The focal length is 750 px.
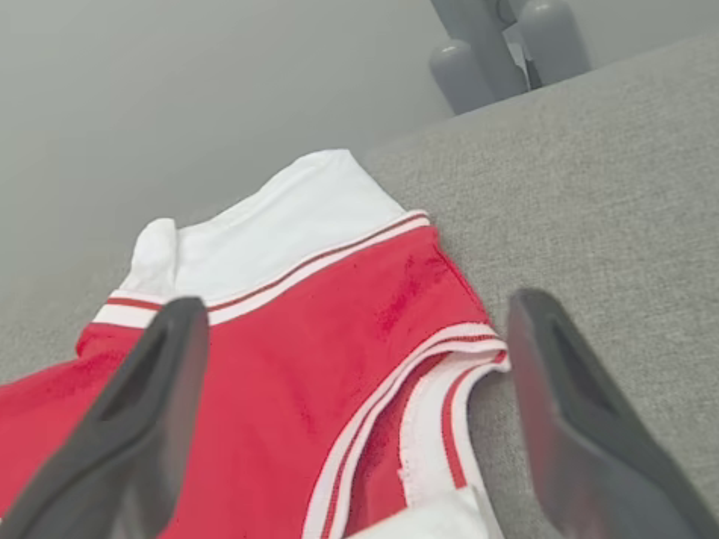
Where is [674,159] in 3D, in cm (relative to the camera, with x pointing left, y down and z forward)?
(-10.4, -3.7, 24.8)

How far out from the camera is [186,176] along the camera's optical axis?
711 mm

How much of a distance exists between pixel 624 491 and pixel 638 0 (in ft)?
1.771

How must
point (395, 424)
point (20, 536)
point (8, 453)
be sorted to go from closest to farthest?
1. point (20, 536)
2. point (395, 424)
3. point (8, 453)

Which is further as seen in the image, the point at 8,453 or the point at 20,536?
the point at 8,453

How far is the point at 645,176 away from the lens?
251mm

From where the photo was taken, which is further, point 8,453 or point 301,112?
point 301,112

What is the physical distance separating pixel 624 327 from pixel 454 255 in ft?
0.242

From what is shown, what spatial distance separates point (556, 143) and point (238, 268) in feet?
0.450

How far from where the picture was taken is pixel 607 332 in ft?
0.707

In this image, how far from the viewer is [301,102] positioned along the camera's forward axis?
2.088ft

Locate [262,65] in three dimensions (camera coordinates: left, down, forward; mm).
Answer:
(81, -168, 609)

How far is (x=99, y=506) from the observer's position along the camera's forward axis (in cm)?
6.9

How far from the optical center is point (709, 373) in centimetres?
19.1

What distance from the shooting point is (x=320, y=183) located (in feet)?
1.072

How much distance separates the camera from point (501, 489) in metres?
0.196

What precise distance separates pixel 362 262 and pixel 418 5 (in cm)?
35.1

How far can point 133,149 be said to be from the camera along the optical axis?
2.255 ft

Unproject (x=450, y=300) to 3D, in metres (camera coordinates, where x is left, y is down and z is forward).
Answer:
(-0.028, 0.010, 0.235)

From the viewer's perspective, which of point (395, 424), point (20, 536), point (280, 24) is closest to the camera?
point (20, 536)

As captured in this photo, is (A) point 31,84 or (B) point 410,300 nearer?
(B) point 410,300

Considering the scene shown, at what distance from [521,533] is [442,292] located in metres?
0.079

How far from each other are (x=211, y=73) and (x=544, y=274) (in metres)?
0.450
